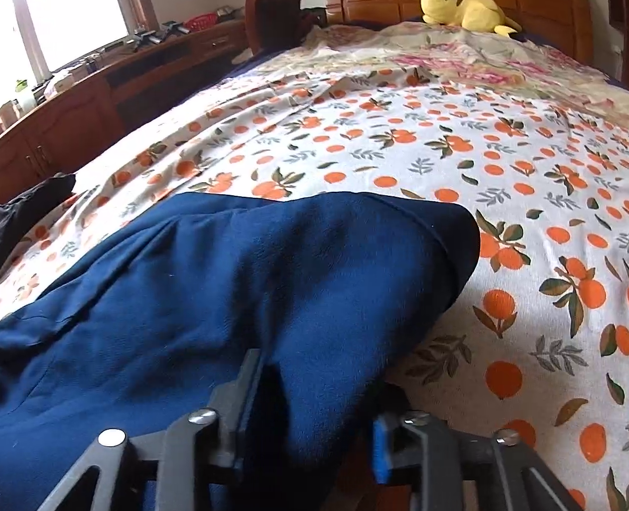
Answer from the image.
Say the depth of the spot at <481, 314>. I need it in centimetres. 14.6
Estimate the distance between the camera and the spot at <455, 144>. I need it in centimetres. 28.7
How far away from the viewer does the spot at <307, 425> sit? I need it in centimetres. 8.3
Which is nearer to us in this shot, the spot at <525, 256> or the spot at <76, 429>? spot at <76, 429>
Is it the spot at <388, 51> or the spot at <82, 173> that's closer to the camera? spot at <82, 173>
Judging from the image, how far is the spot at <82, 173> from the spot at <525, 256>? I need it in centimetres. 71.1
